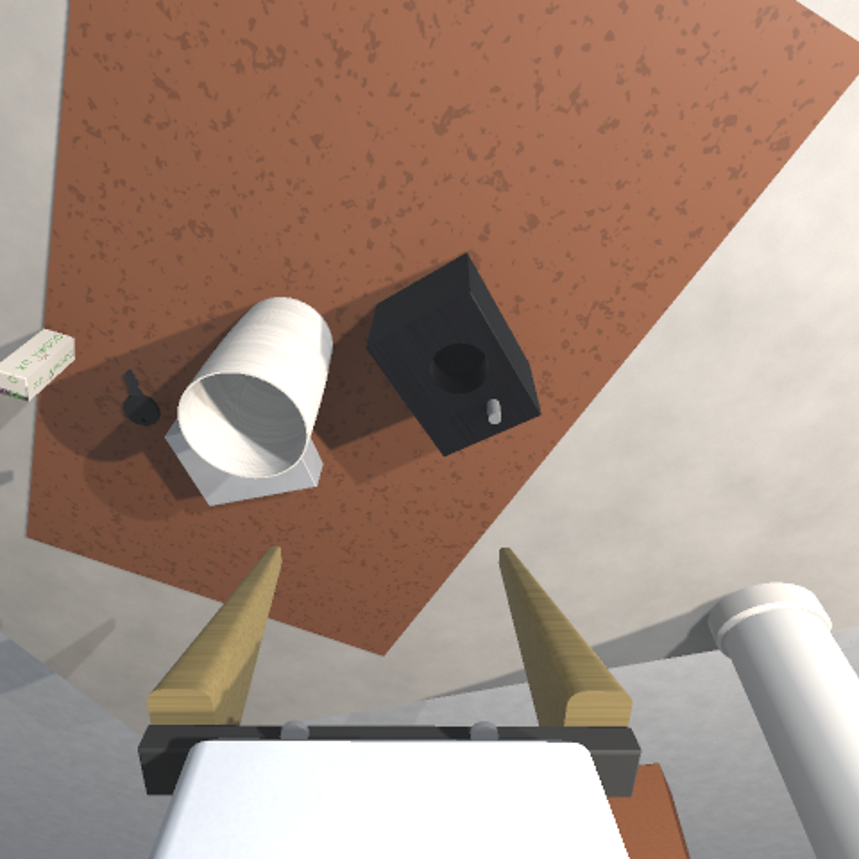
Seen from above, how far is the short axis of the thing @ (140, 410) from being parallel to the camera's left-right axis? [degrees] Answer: 1°
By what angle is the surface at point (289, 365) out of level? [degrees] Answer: 89°
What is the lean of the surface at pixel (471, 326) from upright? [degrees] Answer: 90°
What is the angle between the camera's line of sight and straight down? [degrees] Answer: 36°
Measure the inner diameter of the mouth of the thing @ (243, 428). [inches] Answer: 2.7 inches
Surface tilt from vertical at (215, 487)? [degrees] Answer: 90°
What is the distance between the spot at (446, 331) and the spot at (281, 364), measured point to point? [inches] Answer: 3.5 inches
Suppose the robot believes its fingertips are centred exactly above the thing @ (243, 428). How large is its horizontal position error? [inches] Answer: 3.9 inches
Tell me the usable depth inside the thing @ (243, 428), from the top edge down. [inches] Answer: 3.7 inches
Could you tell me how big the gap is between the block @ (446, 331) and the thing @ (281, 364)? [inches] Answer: 1.3 inches
